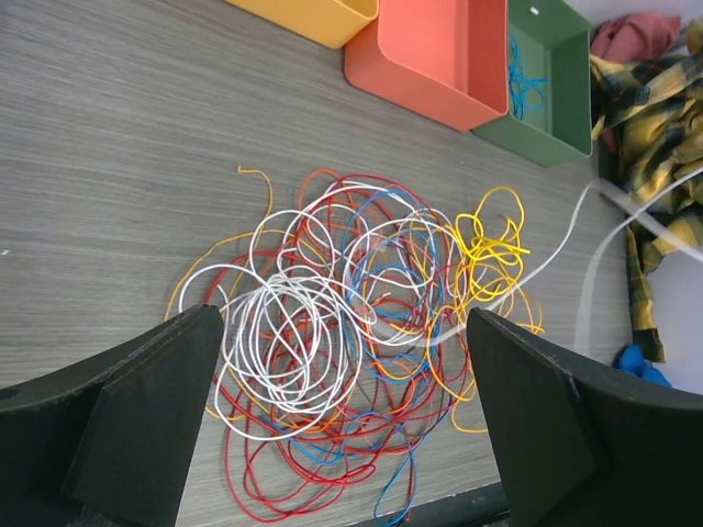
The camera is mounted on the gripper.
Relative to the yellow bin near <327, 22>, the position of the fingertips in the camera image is lower.
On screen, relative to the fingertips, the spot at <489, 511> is lower.
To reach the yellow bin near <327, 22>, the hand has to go left.
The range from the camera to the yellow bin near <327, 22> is 15 in.
